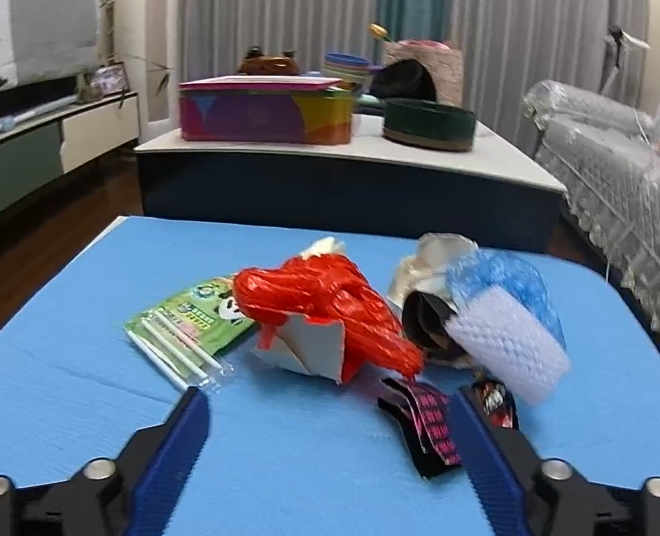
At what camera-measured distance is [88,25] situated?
1244 mm

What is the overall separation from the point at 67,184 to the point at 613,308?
2154mm

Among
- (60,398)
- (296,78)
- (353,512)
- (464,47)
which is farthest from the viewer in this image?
(464,47)

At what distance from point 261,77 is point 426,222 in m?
0.33

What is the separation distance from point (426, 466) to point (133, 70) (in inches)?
82.33

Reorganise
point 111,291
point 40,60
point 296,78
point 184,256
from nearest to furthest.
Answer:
1. point 111,291
2. point 184,256
3. point 296,78
4. point 40,60

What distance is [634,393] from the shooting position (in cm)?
26.4

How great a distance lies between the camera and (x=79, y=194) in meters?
1.54

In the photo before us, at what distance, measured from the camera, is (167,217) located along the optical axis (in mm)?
534

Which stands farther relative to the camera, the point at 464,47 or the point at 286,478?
the point at 464,47

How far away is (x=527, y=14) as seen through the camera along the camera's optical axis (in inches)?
66.66

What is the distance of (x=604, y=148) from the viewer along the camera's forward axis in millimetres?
1046

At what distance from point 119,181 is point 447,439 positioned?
189.8 centimetres

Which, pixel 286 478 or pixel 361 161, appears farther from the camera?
pixel 361 161

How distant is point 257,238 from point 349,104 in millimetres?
212

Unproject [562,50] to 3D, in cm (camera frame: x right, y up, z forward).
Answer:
(137.7, 132.0, 176.8)

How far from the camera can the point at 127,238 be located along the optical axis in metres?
0.45

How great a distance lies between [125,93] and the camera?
156.2cm

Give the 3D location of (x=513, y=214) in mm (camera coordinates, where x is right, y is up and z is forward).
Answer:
(235, 71, 461)

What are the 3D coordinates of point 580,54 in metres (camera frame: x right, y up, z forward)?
(1.505, 1.323, 1.758)

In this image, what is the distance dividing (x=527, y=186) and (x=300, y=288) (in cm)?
33.8

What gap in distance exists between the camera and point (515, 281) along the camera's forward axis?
30.0cm

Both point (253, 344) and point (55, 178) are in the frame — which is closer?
point (253, 344)
